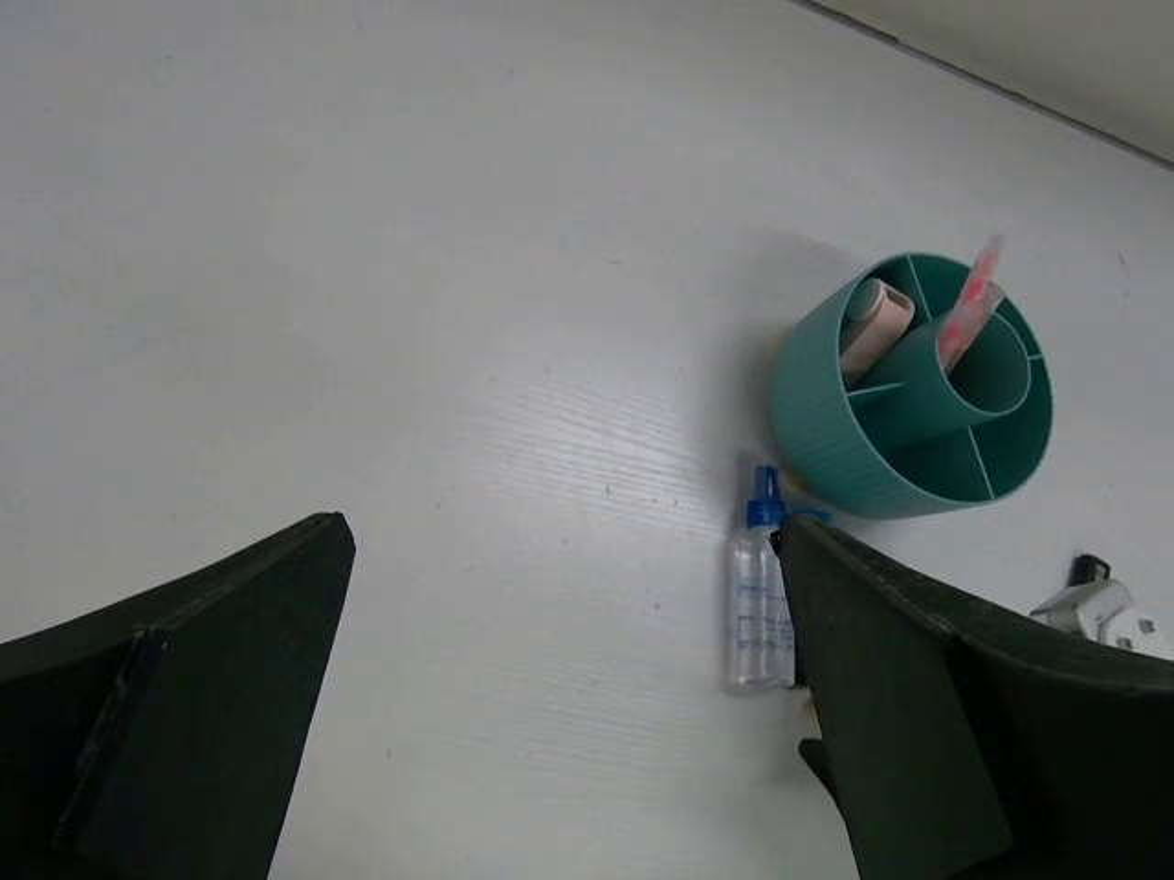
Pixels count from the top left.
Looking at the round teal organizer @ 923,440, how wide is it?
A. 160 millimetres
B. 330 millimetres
A. 160 millimetres

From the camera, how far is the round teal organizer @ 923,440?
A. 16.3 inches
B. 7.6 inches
A. 16.3 inches

